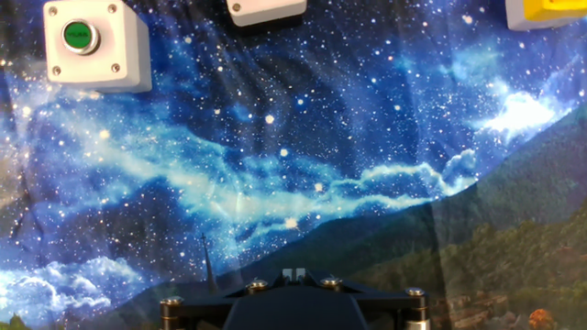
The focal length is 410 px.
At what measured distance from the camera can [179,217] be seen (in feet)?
1.44

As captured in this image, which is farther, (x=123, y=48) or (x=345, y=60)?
(x=345, y=60)

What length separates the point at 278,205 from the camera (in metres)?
0.44

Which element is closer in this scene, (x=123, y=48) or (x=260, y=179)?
(x=123, y=48)

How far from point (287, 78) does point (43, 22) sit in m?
0.26

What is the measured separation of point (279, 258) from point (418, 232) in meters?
0.15

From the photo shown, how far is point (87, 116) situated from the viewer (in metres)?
0.44

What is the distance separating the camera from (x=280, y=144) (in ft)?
1.44

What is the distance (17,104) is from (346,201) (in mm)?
360

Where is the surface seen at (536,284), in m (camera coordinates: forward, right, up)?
(0.444, 0.256, -0.122)

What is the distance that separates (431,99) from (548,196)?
0.16m

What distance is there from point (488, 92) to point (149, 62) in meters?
0.36

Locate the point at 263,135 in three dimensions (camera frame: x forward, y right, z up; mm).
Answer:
(439, -35, 38)

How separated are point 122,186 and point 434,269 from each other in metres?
0.34

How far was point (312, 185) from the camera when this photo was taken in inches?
17.31

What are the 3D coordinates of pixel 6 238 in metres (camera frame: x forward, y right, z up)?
(0.436, -0.306, -0.071)

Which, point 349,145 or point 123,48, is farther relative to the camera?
point 349,145

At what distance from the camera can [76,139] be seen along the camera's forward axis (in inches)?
17.18

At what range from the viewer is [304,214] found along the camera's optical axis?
0.44 metres

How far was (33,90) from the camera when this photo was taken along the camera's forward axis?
1.427 ft

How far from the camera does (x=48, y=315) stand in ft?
1.44
